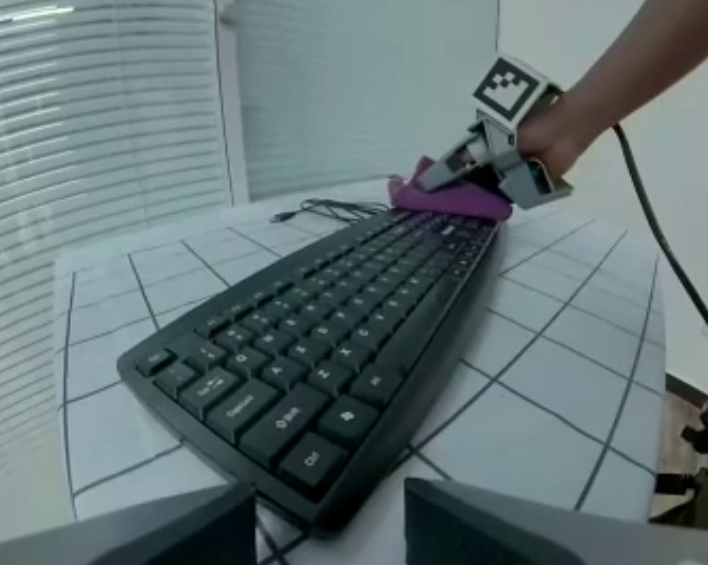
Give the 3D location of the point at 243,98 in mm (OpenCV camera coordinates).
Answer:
(-196, -341, 538)

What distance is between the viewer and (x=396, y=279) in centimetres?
23.1

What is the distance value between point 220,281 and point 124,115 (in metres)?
0.372

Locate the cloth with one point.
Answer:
(445, 196)

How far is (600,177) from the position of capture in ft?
2.636

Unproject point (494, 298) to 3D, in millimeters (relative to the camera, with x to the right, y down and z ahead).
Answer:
(116, 11, 255)

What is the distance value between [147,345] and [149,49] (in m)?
0.512

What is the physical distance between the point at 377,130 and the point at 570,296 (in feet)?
2.261

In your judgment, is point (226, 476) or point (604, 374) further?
point (604, 374)

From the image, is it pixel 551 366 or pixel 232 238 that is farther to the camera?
pixel 232 238

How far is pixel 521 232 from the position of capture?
0.443 m

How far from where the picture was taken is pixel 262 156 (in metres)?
0.607

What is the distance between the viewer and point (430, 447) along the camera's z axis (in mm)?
128

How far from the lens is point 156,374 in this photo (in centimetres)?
13.5

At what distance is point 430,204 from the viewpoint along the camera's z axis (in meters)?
0.421

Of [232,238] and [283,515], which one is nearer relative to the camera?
[283,515]

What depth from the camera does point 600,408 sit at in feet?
0.470

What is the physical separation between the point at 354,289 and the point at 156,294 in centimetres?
18.1
